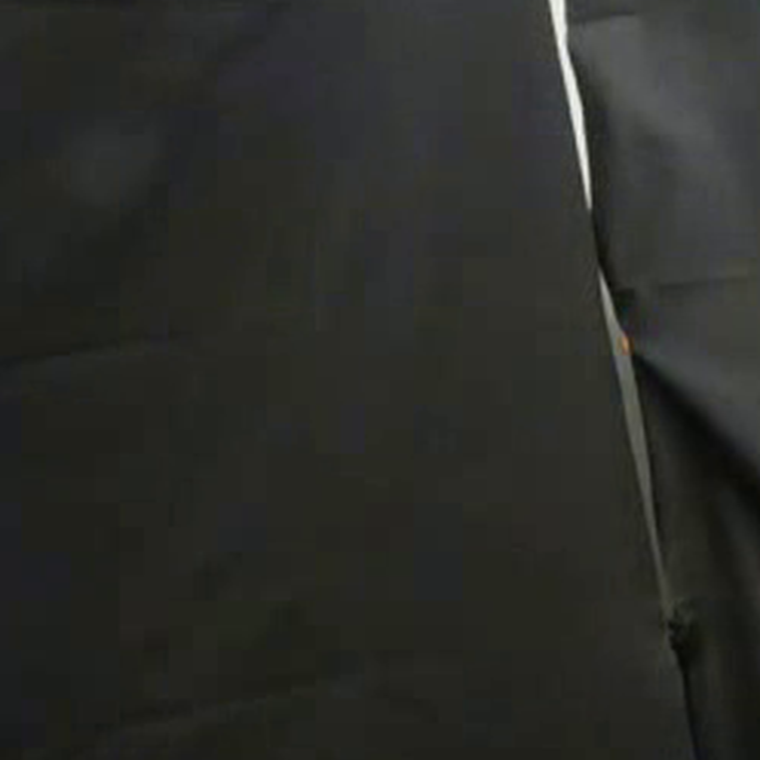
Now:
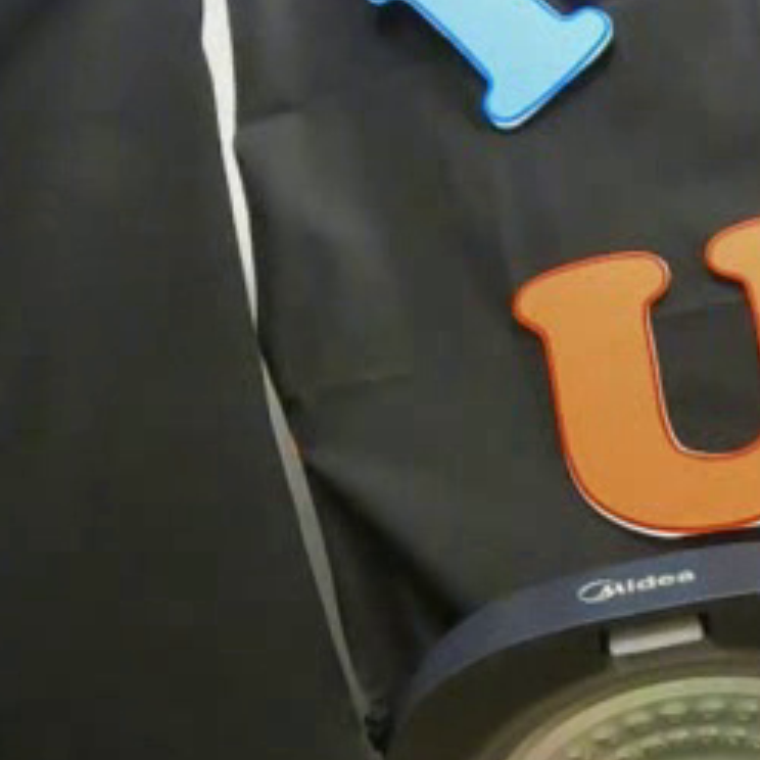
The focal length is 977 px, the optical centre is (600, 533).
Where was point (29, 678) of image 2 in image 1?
[341, 556]
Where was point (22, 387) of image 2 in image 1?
[358, 261]
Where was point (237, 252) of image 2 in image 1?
[572, 145]
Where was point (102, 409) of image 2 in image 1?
[438, 290]
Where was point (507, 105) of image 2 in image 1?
out of view
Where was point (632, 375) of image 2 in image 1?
out of view
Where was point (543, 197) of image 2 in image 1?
out of view
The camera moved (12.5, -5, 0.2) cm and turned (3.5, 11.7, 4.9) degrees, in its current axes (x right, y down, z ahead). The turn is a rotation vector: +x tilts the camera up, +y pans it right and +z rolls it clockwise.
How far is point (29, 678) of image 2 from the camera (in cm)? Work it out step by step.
Match in image 1: (341, 556)
Lens distortion: too large to triangulate
Depth by eye: about 74.9 cm
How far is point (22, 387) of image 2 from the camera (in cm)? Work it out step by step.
Match in image 1: (358, 261)
Lens distortion: too large to triangulate
Depth by eye: about 76.6 cm
